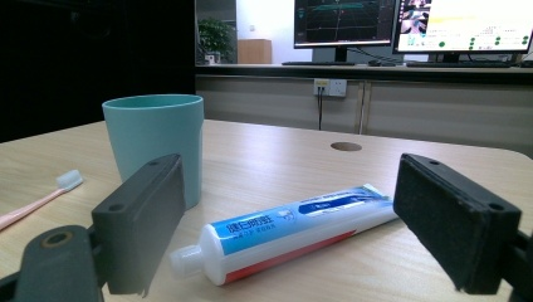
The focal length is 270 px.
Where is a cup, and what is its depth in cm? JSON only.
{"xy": [153, 122], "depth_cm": 21.2}
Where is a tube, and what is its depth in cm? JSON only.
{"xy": [249, 242], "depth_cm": 16.9}
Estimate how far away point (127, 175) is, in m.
0.236
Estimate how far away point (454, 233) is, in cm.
6.8
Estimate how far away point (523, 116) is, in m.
1.178
